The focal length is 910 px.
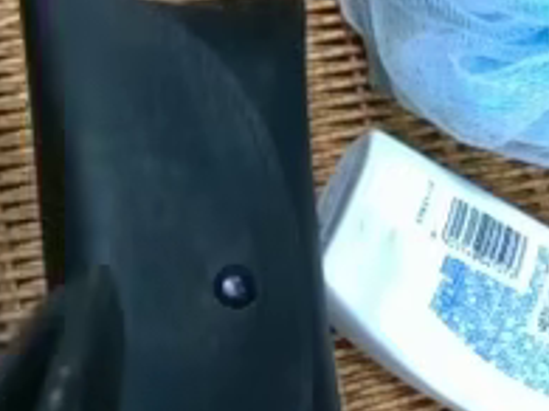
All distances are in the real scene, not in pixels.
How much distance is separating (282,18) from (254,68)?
19 millimetres

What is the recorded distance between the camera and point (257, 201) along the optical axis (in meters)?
0.217

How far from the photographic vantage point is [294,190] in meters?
0.224

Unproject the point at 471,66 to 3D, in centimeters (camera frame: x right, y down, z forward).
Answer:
(4.9, -3.4, 23.4)

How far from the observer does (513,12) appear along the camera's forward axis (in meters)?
0.227

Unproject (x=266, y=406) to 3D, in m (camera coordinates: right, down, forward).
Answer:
(-0.002, 0.046, 0.206)

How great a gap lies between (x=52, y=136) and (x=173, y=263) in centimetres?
4.4

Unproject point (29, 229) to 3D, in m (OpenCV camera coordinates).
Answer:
(-0.067, 0.007, 0.249)

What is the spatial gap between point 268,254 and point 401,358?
2.18 inches

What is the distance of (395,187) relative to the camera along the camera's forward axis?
24.5cm

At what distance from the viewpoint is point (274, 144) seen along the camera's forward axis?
225mm

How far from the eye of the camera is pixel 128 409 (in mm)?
200

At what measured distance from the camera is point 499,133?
235mm

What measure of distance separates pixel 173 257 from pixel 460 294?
0.083 metres

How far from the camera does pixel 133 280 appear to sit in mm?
208

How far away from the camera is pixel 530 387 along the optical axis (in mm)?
252
